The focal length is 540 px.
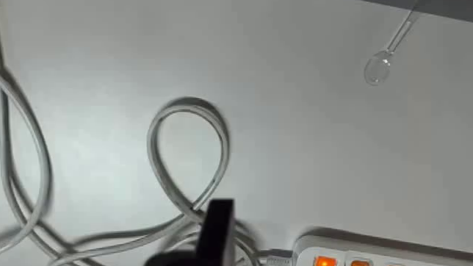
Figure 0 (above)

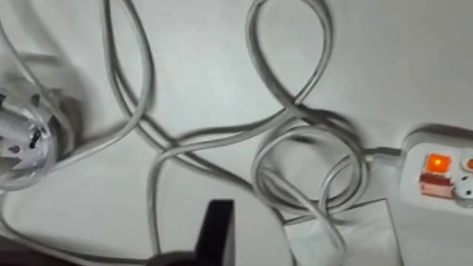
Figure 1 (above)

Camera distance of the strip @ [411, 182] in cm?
56.3 cm
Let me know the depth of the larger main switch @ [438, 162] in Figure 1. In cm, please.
55.2 cm
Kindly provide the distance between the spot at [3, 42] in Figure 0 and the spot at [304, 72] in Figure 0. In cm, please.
31.7 cm
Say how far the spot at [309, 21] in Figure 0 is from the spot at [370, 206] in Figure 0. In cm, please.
23.0 cm
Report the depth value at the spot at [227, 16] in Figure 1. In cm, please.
57.6 cm
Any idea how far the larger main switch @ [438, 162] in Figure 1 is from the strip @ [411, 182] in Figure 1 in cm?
3.5 cm
